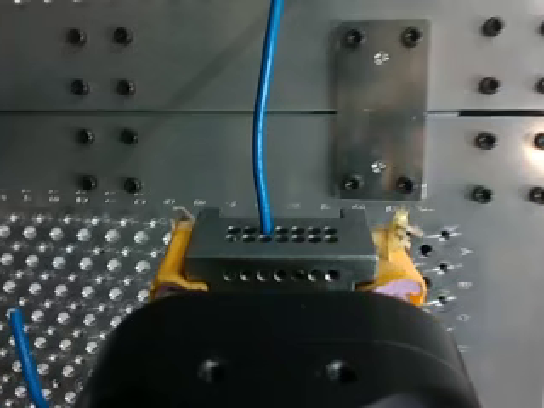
how far away is pixel (328, 271) from the camera in this shot
From where the picture was taken, pixel (328, 271) is about 11.8 centimetres away.
Which is more close to camera, pixel (116, 252) or pixel (349, 39)?
Of the two, pixel (116, 252) and pixel (349, 39), the one nearest the camera is pixel (349, 39).
What depth does the camera see pixel (539, 109) at?
From the viewpoint of this photo, pixel (539, 109) is 28.0 centimetres away.
